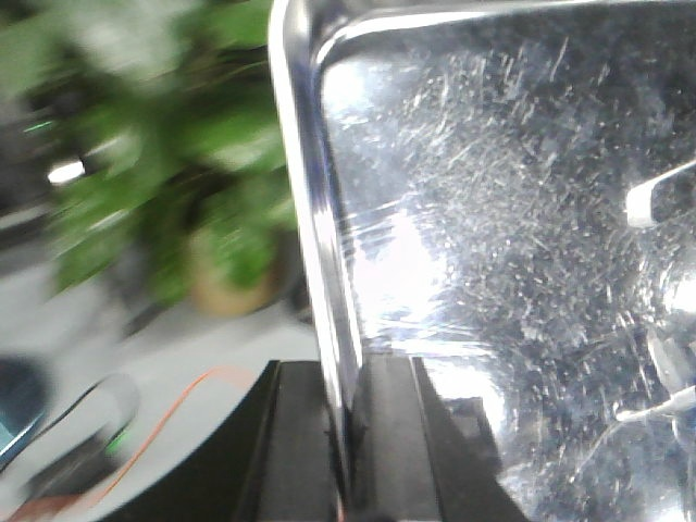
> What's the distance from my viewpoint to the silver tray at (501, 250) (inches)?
about 6.5 in
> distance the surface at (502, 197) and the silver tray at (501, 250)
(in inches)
about 0.6 in
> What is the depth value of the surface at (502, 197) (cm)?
about 16.6 cm
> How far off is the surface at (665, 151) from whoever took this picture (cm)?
about 17.6 cm
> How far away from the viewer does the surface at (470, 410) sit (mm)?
about 158 mm
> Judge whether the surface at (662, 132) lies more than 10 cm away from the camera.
yes
